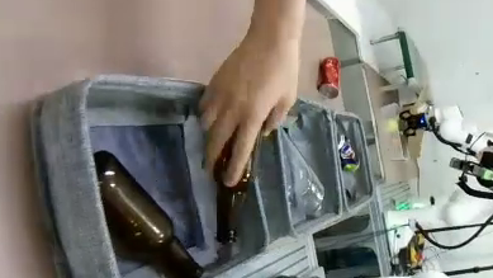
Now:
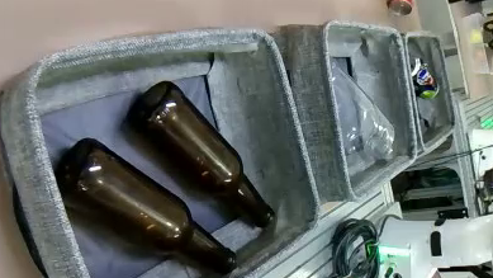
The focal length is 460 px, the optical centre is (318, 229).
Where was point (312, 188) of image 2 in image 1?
[263, 222]
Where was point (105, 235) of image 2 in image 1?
hidden
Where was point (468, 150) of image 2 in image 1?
[384, 229]
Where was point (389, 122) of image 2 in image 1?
[320, 183]
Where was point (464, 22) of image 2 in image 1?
[382, 111]
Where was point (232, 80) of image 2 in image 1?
[200, 132]
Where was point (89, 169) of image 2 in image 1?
[105, 173]
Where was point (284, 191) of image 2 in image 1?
[239, 225]
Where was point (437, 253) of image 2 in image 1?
out of view
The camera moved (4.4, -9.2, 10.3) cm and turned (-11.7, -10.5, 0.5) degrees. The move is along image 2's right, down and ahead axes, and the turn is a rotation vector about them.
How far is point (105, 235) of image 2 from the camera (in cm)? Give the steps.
In image 1: hidden, so can't triangulate
Depth by eye: about 36.8 cm
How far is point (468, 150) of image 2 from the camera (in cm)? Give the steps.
In image 1: (384, 229)
Lens distortion: too large to triangulate
Depth by eye: about 202.7 cm
